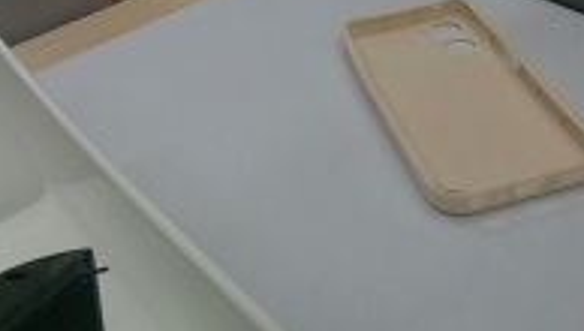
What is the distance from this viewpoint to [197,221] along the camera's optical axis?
11.43 inches

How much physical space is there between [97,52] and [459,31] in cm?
22.3

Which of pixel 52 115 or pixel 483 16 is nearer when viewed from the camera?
pixel 52 115

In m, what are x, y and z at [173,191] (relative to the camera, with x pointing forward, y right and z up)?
(0.311, -0.054, -0.013)

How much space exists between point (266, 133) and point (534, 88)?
0.137 metres

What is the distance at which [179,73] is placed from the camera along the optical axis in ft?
1.298

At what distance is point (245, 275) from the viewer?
261mm

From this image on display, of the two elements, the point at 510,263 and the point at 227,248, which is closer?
the point at 510,263

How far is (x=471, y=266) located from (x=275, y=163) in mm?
110

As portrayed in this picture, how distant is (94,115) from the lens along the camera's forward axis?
1.224ft

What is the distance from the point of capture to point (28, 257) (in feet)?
0.936

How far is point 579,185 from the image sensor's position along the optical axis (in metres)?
0.271

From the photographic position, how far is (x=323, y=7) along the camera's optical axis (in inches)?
17.19

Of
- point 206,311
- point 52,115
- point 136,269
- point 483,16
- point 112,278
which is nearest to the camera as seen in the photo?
point 206,311

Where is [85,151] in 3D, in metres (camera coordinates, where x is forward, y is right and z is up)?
(0.175, -0.052, 0.003)

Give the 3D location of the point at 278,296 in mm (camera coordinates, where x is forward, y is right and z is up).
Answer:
(250, -5, -50)

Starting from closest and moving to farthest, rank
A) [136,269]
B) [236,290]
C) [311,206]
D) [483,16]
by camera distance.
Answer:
[236,290]
[136,269]
[311,206]
[483,16]

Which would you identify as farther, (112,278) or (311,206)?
(311,206)

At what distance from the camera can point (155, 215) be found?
0.494 ft

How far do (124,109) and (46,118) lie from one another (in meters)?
0.170

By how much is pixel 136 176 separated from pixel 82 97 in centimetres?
9.1

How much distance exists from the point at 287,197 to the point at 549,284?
0.391ft

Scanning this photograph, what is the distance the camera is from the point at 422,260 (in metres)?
0.251
